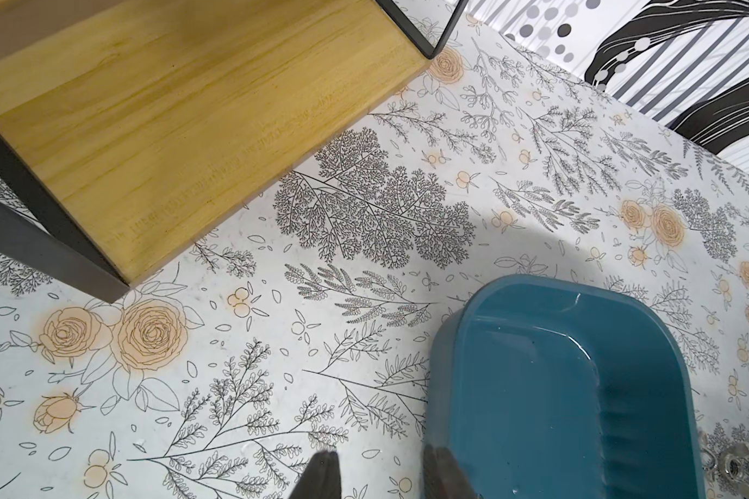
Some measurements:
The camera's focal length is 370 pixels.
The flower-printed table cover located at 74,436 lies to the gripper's left.
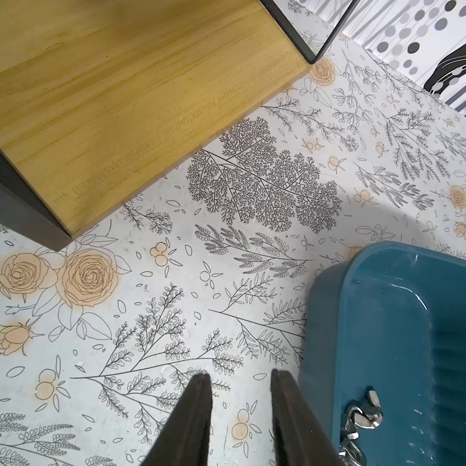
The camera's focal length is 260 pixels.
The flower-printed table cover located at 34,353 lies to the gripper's left.
